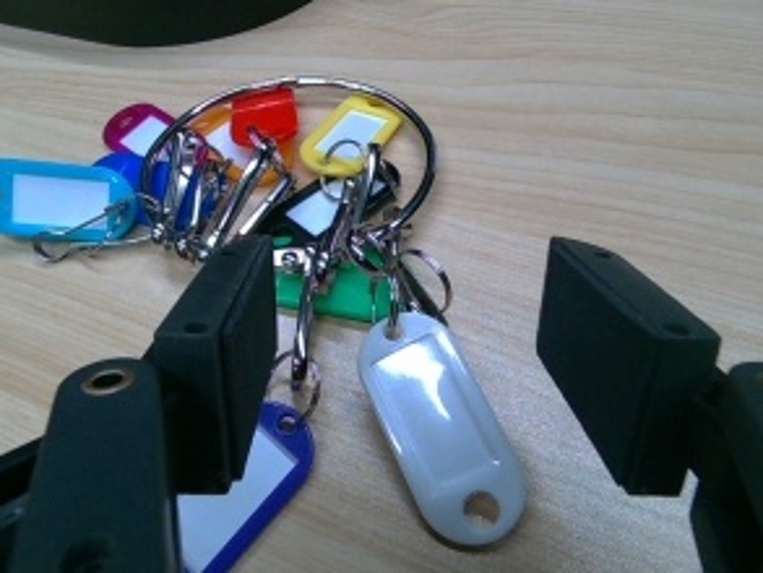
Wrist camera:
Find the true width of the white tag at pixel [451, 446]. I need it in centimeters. Approx. 2.1 cm
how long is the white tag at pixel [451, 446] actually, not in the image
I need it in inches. Approx. 1.7 in
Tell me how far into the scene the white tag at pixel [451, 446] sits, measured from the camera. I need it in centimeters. Approx. 11.4 cm
